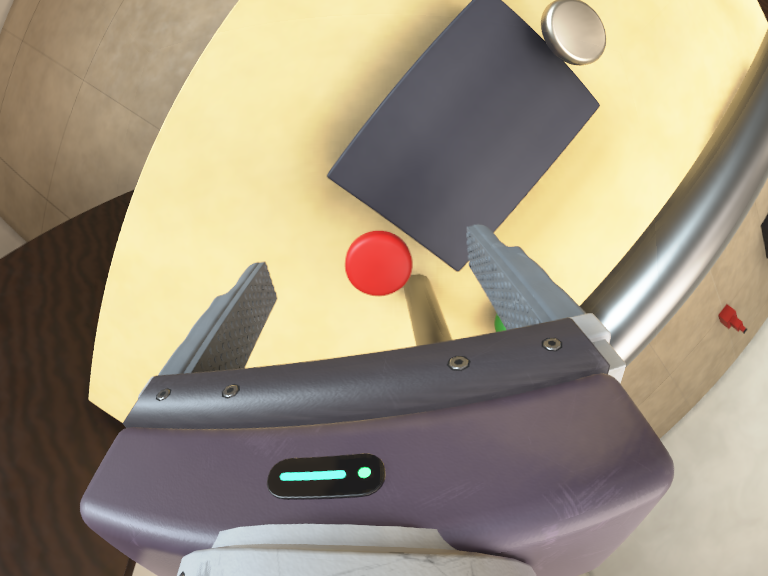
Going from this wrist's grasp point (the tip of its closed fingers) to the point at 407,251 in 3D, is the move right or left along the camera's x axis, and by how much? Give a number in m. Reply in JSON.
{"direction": "right", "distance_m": 0.022}

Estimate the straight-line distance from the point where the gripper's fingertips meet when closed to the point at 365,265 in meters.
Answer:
0.015

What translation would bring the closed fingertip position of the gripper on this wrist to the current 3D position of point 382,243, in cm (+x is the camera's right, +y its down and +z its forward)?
(0.8, -1.2, 0.9)

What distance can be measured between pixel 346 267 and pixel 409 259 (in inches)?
1.45

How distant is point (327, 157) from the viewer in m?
0.243

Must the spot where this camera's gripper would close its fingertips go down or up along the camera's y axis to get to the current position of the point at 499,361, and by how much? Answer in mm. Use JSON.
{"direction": "down", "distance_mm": 28}

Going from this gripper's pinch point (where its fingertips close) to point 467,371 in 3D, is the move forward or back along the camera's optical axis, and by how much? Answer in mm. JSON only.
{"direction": "back", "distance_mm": 119}

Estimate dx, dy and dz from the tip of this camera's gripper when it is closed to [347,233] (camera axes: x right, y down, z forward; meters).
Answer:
(-0.020, -0.030, 0.086)

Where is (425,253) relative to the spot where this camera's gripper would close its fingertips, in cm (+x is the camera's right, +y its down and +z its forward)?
(4.3, -1.5, 9.7)

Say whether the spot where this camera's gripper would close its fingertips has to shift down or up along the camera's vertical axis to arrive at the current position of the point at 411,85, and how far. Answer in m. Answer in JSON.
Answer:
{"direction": "up", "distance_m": 0.104}

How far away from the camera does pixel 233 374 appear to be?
7.7 centimetres

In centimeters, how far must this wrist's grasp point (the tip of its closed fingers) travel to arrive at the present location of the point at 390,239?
2.1

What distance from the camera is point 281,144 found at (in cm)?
23.5

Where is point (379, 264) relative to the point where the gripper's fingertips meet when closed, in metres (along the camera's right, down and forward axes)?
(0.006, 0.000, 0.015)

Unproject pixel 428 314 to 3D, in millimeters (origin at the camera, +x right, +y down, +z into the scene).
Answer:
(30, 18, 234)

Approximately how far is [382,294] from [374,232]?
0.124 ft

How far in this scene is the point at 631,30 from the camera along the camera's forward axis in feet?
0.625

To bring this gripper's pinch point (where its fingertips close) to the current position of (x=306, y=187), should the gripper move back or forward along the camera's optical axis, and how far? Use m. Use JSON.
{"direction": "forward", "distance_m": 0.067}

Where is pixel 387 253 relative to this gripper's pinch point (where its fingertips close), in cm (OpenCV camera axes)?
(1.1, -0.6, 1.2)

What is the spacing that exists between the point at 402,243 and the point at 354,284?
0.037 metres
